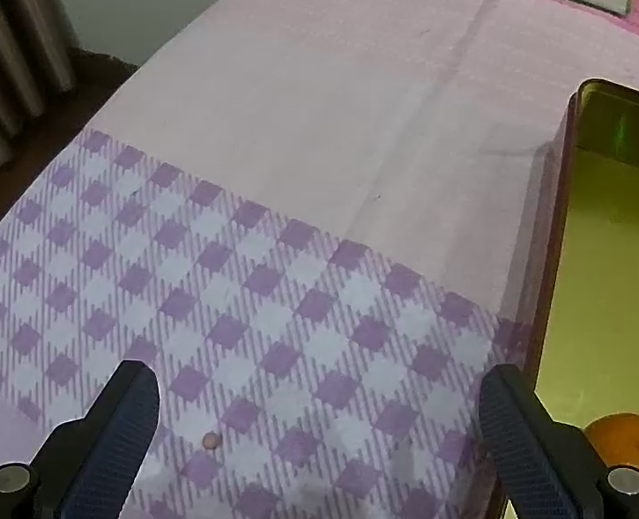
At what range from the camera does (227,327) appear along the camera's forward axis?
218 millimetres

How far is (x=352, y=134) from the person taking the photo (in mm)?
265

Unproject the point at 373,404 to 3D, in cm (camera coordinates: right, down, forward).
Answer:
(2.0, 5.5, 19.9)

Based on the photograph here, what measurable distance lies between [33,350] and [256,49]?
0.680 ft

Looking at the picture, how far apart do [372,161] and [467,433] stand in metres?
0.133

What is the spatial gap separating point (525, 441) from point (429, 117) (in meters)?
0.209

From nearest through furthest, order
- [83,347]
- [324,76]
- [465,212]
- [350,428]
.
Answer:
[350,428], [83,347], [465,212], [324,76]

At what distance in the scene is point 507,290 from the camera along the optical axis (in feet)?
0.720

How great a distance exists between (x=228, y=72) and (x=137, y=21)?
0.665 metres

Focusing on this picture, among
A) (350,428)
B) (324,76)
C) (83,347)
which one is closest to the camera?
(350,428)

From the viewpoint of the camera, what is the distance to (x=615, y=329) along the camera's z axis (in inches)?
8.15

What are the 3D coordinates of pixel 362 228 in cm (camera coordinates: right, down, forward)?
(1.9, -1.3, 23.7)

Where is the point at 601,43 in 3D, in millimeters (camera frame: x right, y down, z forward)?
(187, -140, 302)

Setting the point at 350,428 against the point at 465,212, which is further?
the point at 465,212

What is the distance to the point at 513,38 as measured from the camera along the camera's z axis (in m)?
0.302

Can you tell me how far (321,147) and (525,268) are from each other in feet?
0.371

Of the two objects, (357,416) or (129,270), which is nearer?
(357,416)

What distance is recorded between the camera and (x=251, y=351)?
0.212m

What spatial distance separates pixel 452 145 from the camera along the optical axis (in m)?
0.259

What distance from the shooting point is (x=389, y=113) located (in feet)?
0.891

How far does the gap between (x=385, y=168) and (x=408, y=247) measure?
4.4 centimetres

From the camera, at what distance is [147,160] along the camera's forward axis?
0.263 m

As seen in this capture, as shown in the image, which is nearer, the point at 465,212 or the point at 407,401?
the point at 407,401
